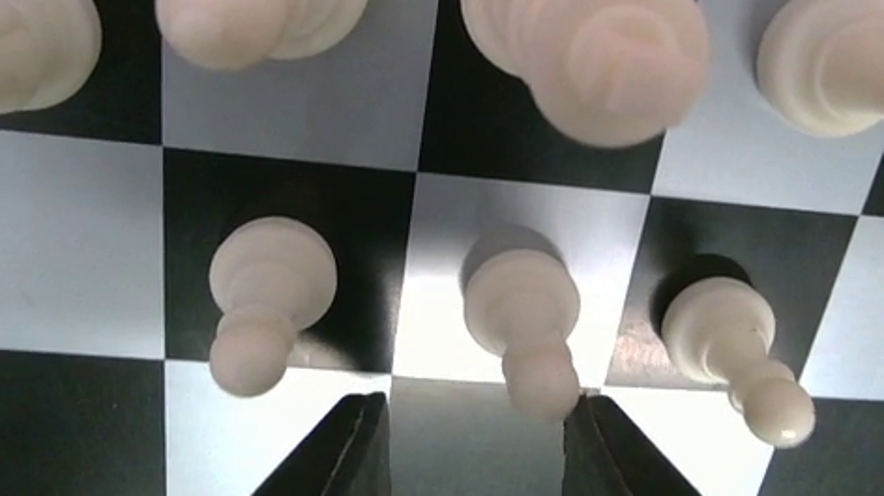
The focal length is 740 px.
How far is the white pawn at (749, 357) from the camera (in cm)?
9.5
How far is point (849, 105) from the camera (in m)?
0.084
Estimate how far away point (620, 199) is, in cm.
9.9
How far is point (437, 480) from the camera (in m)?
0.113
